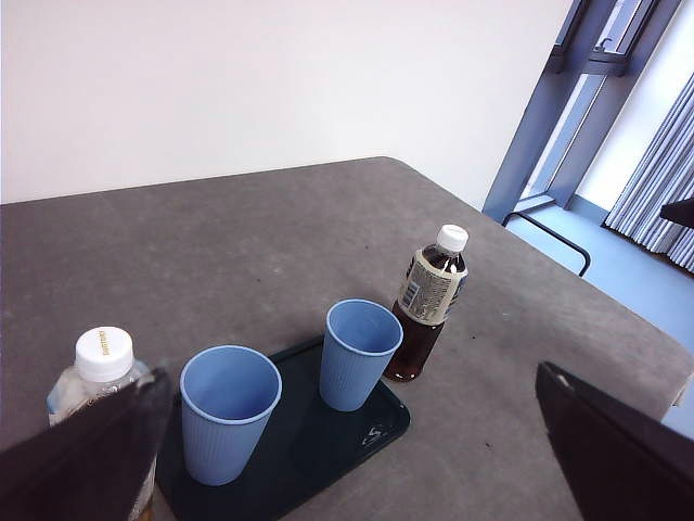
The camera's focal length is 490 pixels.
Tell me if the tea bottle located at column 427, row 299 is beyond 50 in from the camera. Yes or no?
No

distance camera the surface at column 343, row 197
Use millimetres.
~1012 mm

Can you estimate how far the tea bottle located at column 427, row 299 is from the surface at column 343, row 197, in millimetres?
~502 mm

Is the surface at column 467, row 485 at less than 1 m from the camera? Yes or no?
Yes

